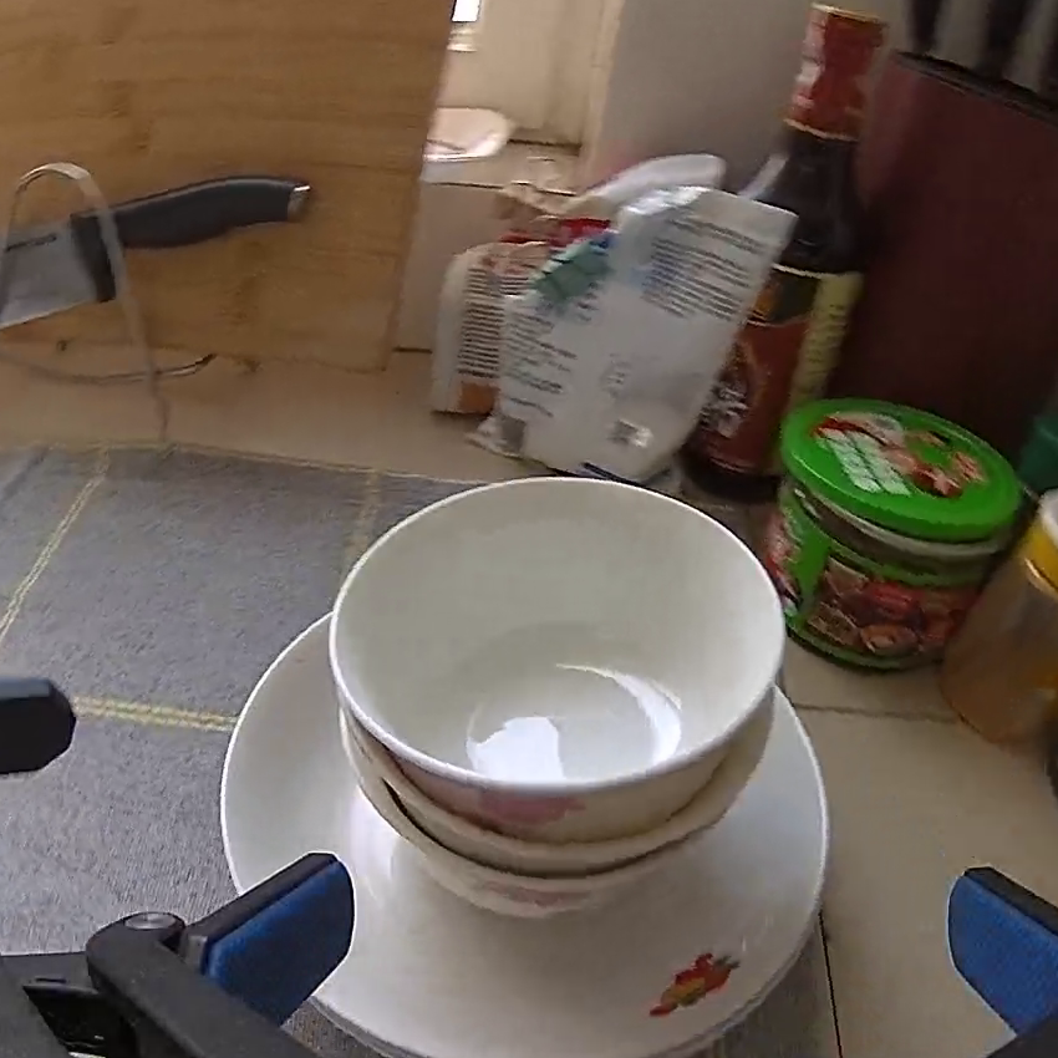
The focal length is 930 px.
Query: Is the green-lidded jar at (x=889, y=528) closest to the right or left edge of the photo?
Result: right
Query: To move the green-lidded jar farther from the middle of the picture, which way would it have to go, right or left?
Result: right
